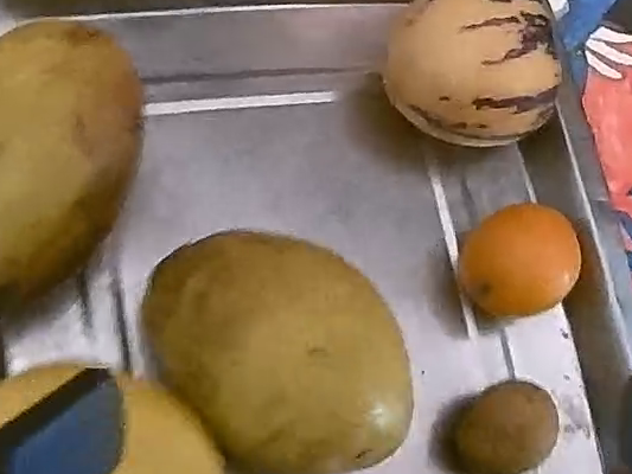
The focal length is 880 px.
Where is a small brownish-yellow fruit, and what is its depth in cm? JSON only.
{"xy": [504, 430], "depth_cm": 22.9}
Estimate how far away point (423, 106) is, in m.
0.25
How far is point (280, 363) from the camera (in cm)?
18.8
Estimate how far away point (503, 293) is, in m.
0.24
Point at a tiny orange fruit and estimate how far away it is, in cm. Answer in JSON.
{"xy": [517, 264], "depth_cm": 24.2}
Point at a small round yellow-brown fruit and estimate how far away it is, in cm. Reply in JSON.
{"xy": [471, 71], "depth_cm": 24.2}
